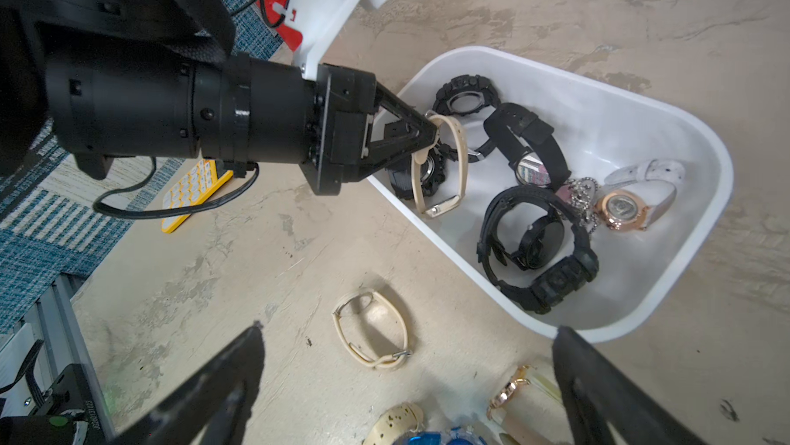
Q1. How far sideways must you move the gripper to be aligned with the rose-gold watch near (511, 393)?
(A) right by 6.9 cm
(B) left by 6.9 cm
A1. A

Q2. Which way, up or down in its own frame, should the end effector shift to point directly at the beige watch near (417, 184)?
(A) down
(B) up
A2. A

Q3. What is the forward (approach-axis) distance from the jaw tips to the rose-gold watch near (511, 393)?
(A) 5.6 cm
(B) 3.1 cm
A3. A

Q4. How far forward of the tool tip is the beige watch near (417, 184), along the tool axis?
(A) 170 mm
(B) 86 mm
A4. A

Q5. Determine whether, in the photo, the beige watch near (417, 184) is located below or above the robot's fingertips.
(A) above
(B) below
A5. A

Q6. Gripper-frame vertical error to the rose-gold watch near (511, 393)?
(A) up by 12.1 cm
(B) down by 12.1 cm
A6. B

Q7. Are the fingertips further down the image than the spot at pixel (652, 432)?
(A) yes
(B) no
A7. B

